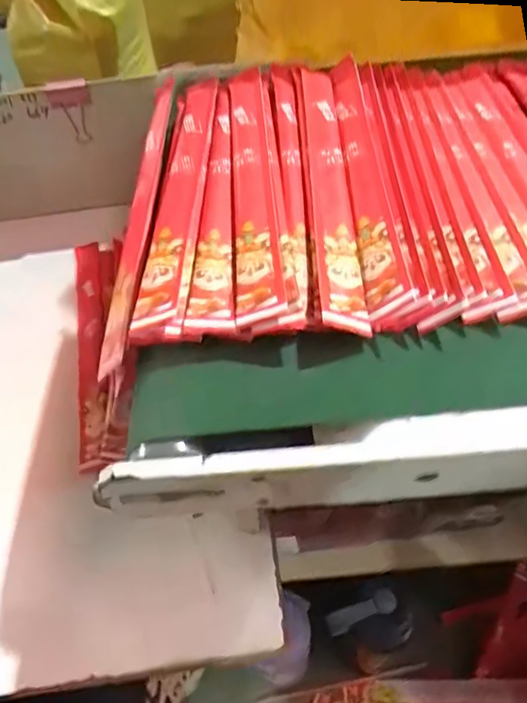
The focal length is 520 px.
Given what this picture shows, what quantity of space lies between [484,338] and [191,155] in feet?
0.766

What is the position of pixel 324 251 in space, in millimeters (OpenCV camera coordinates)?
(36, -60, 308)

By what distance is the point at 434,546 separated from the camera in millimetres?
512

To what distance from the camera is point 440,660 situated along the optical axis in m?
0.768

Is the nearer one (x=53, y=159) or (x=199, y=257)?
(x=199, y=257)

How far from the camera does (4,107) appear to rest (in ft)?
1.790

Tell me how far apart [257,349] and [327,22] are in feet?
1.244

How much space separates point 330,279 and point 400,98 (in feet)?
0.697

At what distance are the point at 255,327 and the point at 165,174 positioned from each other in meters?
0.163

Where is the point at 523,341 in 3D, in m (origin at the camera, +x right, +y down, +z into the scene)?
(0.144, -0.006, 0.286)

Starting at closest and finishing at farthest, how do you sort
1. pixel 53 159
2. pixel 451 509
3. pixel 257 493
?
1. pixel 257 493
2. pixel 451 509
3. pixel 53 159

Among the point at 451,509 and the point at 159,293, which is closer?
the point at 159,293

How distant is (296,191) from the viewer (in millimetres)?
351

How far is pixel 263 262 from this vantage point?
30.4 cm

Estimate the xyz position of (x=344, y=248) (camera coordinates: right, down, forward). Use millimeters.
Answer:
(49, -63, 313)

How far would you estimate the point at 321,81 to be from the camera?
425mm

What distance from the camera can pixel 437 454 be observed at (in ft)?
0.809

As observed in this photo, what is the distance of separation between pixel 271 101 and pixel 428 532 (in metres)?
0.409

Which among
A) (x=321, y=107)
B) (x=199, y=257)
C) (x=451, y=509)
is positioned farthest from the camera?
(x=451, y=509)

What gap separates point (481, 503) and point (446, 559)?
90mm

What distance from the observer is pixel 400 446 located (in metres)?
0.249

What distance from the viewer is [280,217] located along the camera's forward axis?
12.71 inches
